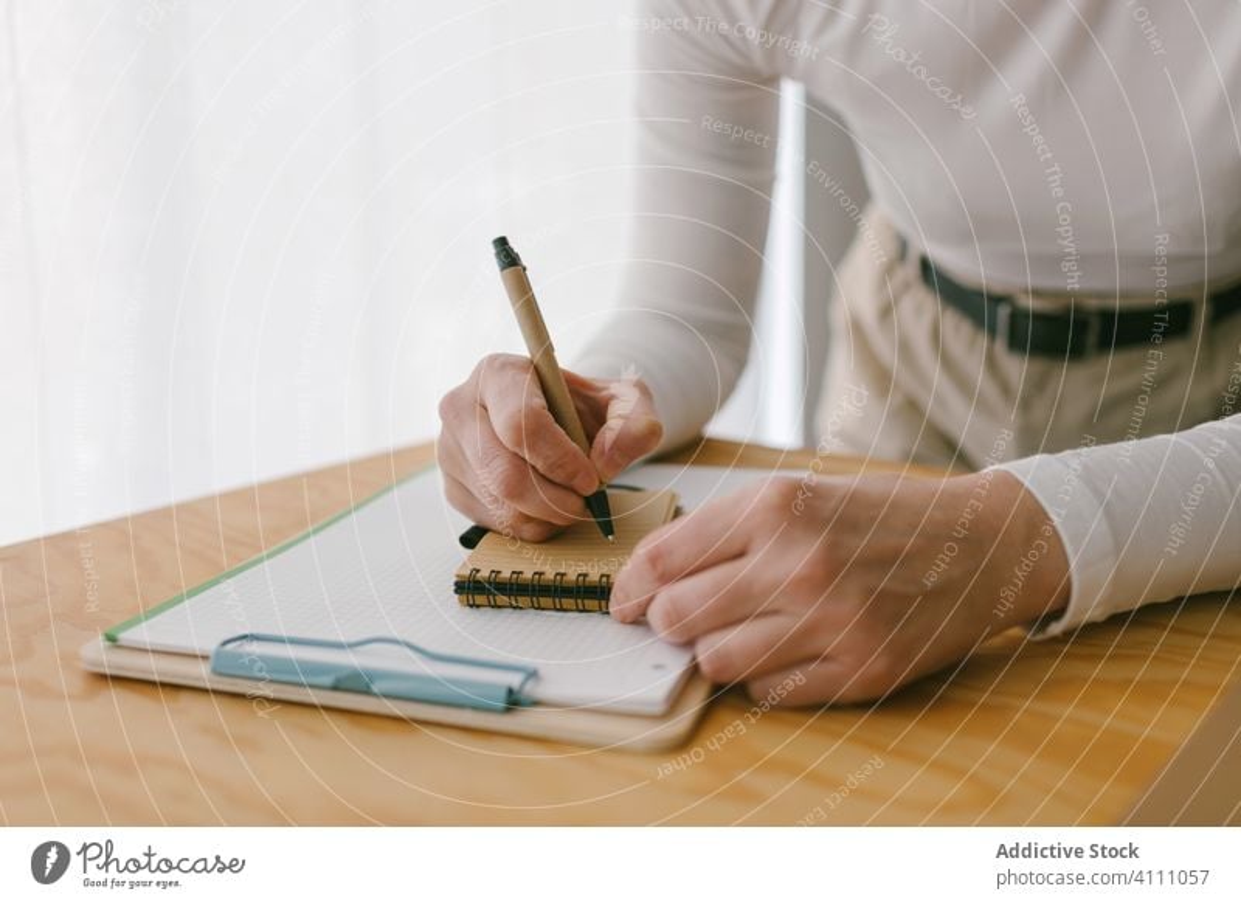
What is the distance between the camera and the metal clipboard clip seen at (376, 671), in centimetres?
Maybe 52.2 centimetres.
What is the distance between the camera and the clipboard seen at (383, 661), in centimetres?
Maybe 52.8 centimetres.
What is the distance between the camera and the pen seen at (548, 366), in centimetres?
Maybe 63.5 centimetres.
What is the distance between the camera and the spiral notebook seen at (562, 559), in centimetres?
Maybe 59.7 centimetres.
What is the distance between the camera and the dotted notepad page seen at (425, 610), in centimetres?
Maybe 57.4 centimetres.
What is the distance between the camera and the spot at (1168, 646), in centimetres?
Maybe 56.6 centimetres.
